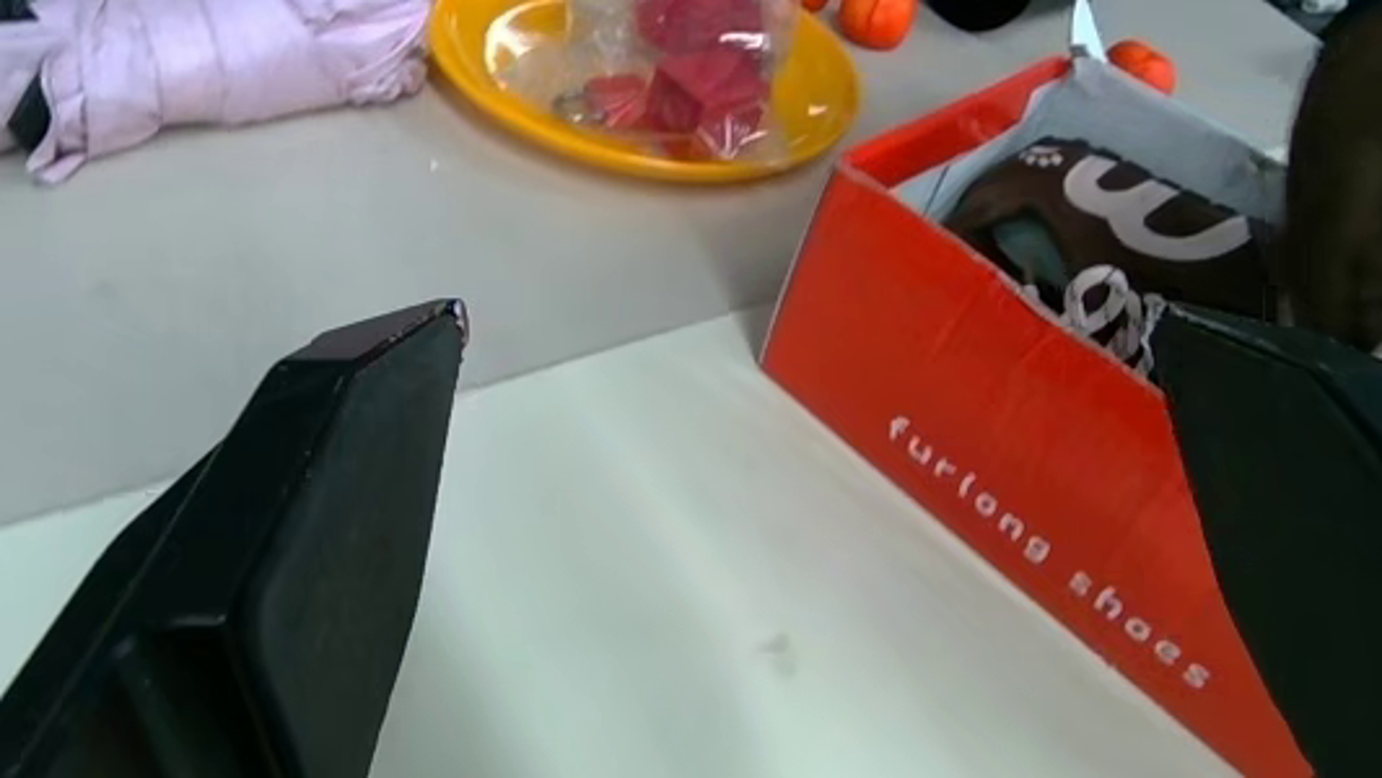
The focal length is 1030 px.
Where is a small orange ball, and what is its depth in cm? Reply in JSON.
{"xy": [877, 6], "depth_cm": 53.8}
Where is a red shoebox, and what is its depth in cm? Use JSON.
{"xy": [1012, 426], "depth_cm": 26.9}
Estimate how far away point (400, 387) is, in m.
0.085
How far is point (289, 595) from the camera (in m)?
0.064
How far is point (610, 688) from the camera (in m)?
0.243
